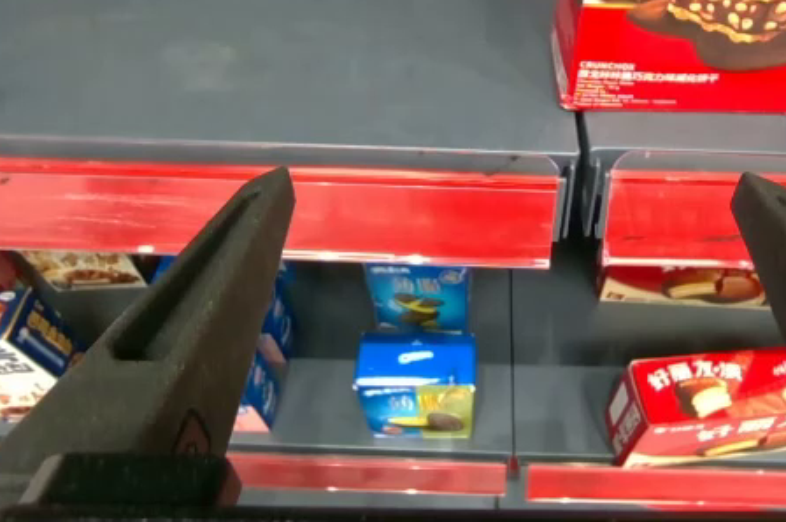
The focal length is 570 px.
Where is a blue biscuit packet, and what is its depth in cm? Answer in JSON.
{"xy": [414, 372], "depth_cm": 46.4}
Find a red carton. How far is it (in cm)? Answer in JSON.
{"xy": [711, 405], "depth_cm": 46.7}
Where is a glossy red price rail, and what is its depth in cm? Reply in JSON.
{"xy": [469, 218], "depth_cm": 23.0}
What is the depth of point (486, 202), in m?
0.23
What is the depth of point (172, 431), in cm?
7.0
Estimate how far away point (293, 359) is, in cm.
58.8
